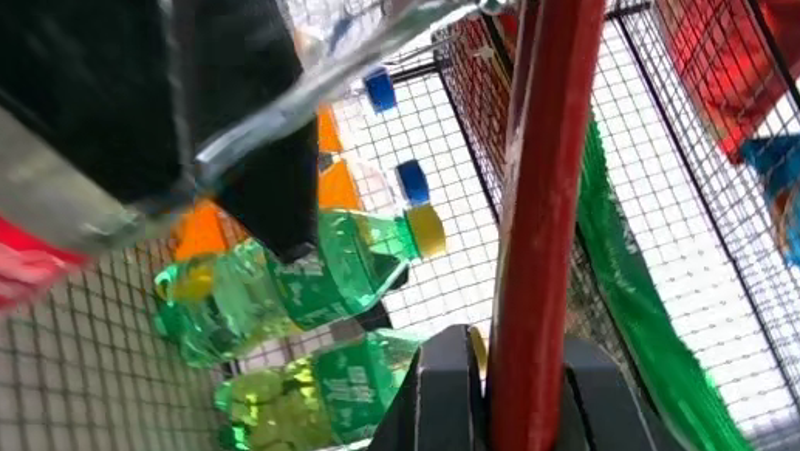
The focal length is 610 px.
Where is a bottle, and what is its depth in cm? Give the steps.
Location: (330, 397)
Endpoints: (312, 356), (341, 444)
Apparent size = sqrt((341 - 312)^2 + (444 - 356)^2) = 93 px
Real size ≈ 5.2 cm
Distance from the camera = focal length * real size / apparent size = 610 * 5.2 / 93 = 34.1 cm
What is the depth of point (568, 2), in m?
0.063
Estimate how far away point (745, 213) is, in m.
0.393
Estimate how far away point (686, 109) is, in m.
0.422
